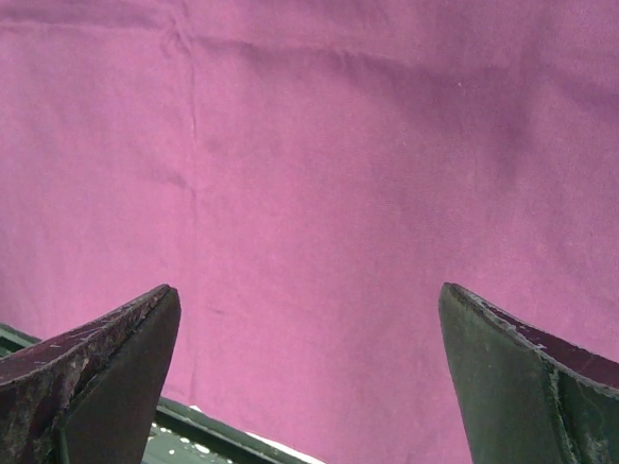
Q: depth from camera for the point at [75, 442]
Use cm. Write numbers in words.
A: Nine centimetres.
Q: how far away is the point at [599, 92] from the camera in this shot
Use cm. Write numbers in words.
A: Twenty centimetres.
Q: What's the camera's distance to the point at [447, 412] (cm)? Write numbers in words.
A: Twenty-nine centimetres.
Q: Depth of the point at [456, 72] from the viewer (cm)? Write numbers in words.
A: Twenty-two centimetres.
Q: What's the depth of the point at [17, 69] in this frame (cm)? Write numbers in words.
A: Thirty-four centimetres.
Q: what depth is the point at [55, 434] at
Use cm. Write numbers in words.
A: Eight centimetres.
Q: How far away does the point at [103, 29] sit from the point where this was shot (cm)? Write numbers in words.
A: Thirty centimetres.
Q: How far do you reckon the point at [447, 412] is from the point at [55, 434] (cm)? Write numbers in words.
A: Twenty-six centimetres.
